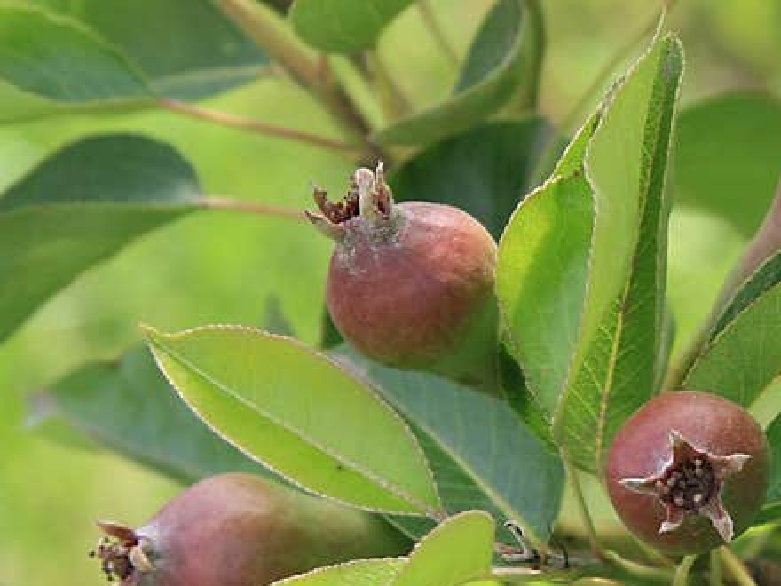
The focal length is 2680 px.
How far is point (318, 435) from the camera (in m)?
0.303
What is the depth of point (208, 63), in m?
0.410
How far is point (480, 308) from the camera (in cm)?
30.6
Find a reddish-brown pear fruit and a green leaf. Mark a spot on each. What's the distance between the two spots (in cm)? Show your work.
Reddish-brown pear fruit: pixel (233, 558), depth ≈ 30.8 cm
Green leaf: pixel (623, 260), depth ≈ 29.2 cm
Offset in the image plane ≈ 5.6 cm
Depth offset = 30.8 − 29.2 = 1.6 cm
Straight-line distance = √(offset in the image plane² + depth offset²) = √(5.6² + 1.6²) = 5.8 cm
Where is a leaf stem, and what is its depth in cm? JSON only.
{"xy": [258, 126], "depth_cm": 40.1}
